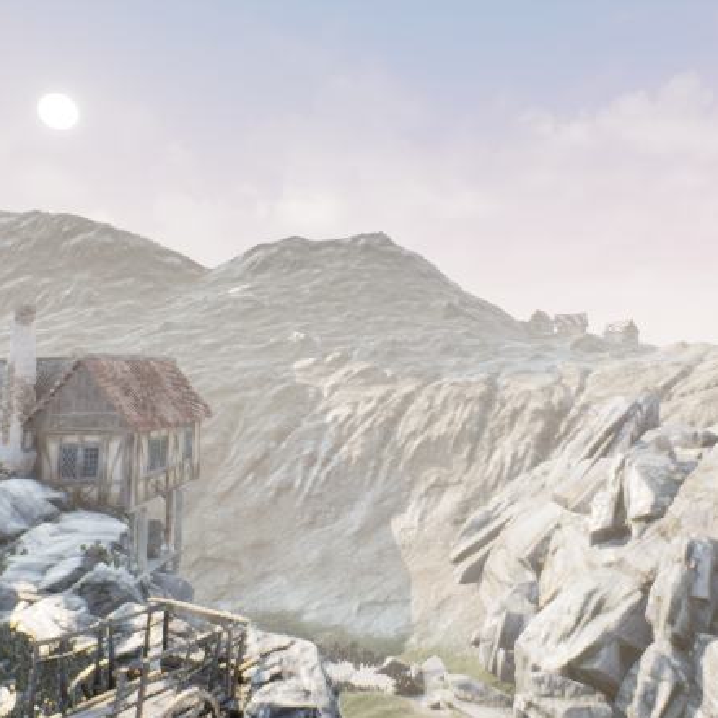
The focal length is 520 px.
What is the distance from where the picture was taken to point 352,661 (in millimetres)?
28555

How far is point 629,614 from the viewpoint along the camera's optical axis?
2137cm

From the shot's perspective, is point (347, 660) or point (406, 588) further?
point (406, 588)

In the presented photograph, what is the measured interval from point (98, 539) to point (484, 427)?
41.2 metres

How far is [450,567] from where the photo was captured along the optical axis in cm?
3573

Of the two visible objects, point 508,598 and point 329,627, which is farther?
point 329,627

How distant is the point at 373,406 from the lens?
60.2m

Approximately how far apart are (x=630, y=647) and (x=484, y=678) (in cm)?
768

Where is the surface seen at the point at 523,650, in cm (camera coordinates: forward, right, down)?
(2379, 736, 1276)

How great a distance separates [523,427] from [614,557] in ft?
78.3

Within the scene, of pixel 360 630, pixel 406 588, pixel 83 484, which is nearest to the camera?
pixel 83 484

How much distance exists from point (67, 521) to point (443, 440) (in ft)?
119

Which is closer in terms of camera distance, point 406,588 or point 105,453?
point 105,453

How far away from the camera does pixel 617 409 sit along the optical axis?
114ft

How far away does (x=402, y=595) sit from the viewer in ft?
112

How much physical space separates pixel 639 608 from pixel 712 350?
2145 inches

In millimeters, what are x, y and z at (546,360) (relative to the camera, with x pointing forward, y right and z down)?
(75571, 27951, 175)

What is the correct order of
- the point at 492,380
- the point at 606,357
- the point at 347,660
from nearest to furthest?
the point at 347,660 → the point at 492,380 → the point at 606,357

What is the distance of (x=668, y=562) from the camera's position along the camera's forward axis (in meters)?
20.8

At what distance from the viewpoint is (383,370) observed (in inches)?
2817

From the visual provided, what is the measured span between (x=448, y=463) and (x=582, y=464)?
50.4ft

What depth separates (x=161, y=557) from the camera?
25451 mm

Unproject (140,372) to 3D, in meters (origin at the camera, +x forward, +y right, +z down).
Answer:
(25.16, -9.96, 0.50)
